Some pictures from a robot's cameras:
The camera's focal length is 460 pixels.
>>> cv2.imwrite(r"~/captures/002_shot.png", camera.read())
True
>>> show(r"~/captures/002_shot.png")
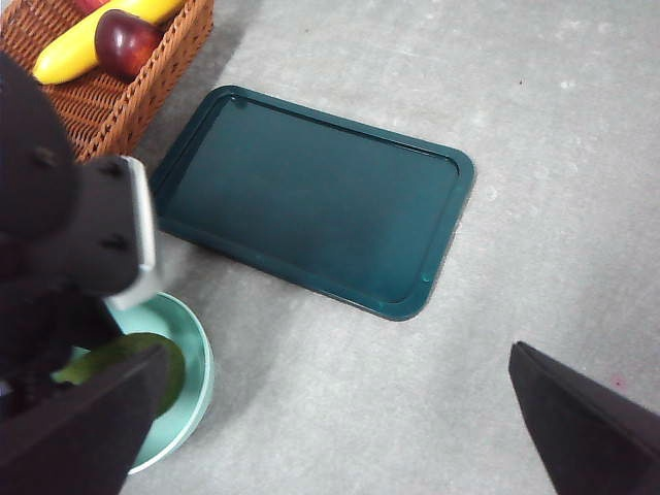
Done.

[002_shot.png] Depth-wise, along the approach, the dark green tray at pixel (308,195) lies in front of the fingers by 296 millimeters.
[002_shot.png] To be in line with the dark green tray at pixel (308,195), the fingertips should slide 26 millimeters left.
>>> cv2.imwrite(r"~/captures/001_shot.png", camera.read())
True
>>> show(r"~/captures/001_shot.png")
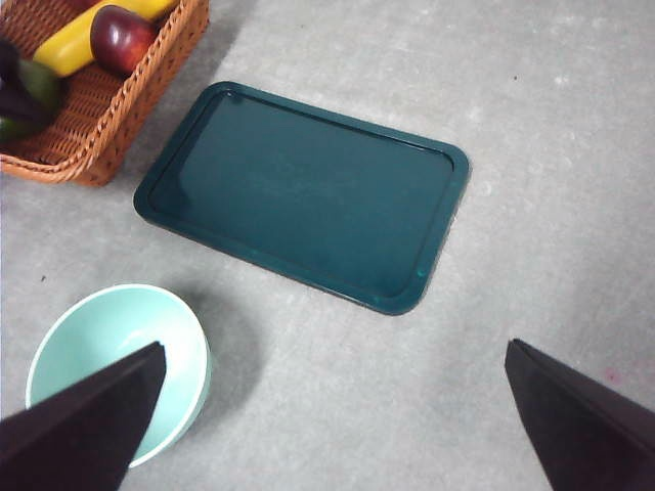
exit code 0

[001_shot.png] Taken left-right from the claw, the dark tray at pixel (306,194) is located 26 millimeters left.
